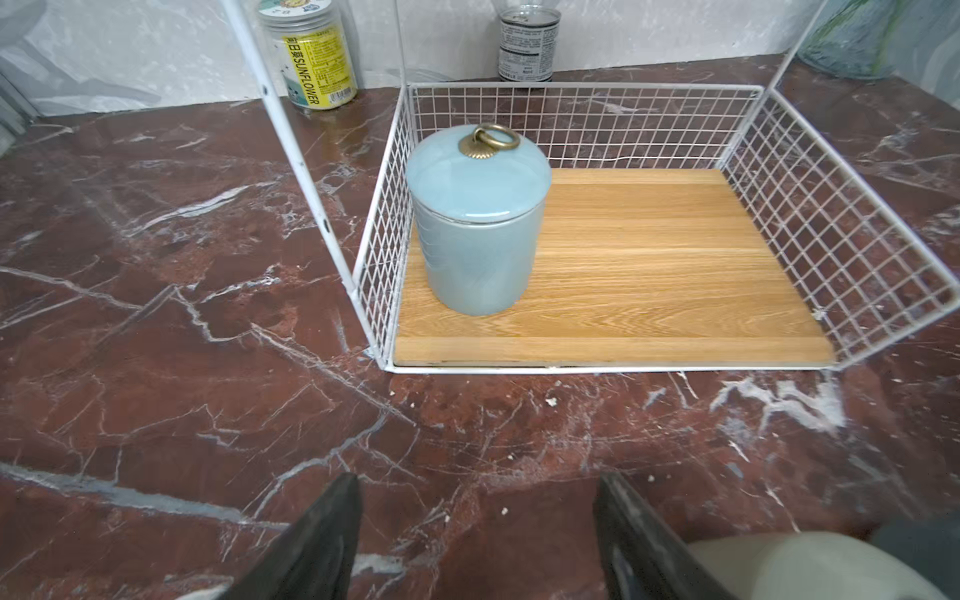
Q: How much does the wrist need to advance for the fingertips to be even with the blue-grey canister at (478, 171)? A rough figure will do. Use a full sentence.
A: Ignoring sideways offset, the blue-grey canister at (478, 171) is ahead of the fingertips along the gripper's axis by 0.12 metres.
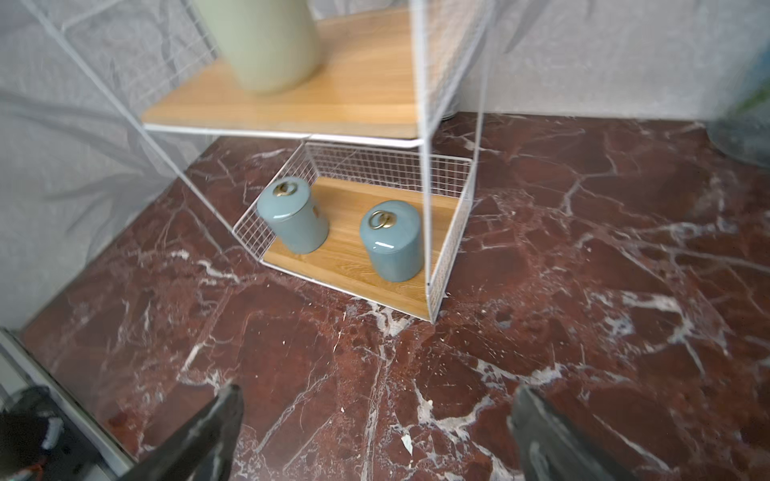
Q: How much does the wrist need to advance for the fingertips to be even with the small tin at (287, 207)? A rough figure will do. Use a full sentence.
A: Ignoring sideways offset, the small tin at (287, 207) is ahead of the fingertips along the gripper's axis by 0.29 metres.
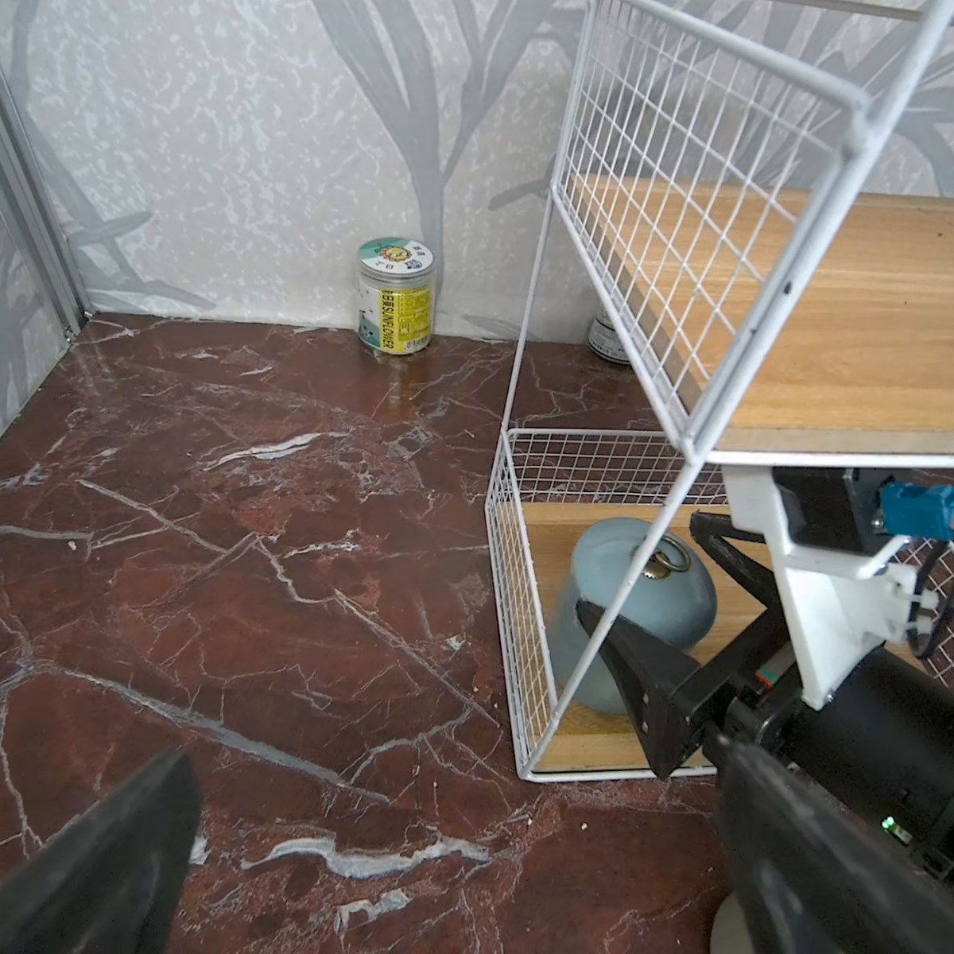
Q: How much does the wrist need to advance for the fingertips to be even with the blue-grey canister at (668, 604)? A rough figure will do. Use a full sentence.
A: Ignoring sideways offset, the blue-grey canister at (668, 604) is ahead of the fingertips along the gripper's axis by 0.16 metres.
